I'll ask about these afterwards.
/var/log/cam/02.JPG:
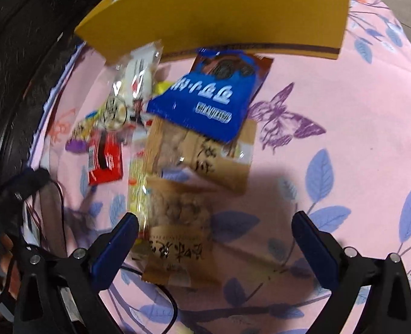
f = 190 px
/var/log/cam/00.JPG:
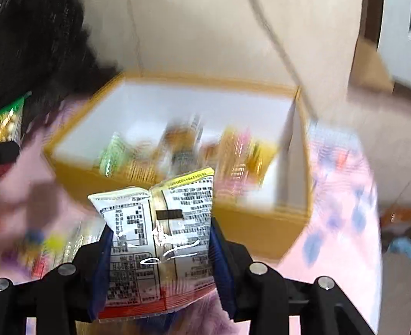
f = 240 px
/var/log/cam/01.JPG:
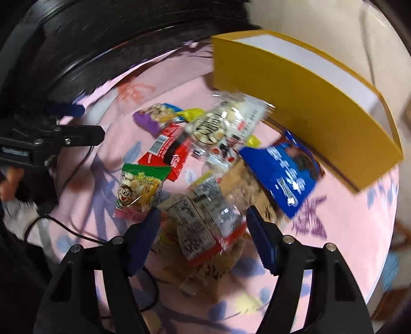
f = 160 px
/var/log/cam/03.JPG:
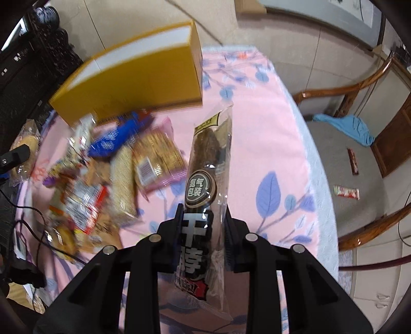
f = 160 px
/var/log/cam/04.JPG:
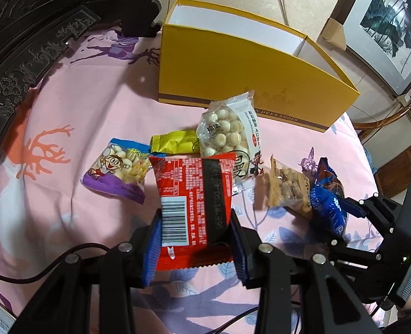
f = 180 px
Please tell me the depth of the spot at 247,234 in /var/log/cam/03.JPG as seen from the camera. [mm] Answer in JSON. {"answer_mm": 77}
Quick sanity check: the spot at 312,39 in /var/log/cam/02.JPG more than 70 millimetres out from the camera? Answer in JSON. {"answer": true}
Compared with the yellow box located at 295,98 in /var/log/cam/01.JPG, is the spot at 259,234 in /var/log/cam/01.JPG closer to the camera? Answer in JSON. {"answer": true}
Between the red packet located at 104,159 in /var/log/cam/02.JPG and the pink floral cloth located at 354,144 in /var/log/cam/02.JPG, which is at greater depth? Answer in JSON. {"answer": "red packet"}
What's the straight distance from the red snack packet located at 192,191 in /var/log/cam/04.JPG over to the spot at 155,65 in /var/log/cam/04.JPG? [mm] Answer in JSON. {"answer_mm": 284}
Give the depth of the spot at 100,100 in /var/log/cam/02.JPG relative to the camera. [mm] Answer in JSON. {"answer_mm": 266}
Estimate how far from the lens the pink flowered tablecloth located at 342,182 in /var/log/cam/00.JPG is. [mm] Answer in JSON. {"answer_mm": 369}
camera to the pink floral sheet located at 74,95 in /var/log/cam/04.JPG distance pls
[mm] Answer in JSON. {"answer_mm": 228}
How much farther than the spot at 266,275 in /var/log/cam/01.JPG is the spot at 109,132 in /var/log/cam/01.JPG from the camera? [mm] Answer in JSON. {"answer_mm": 102}
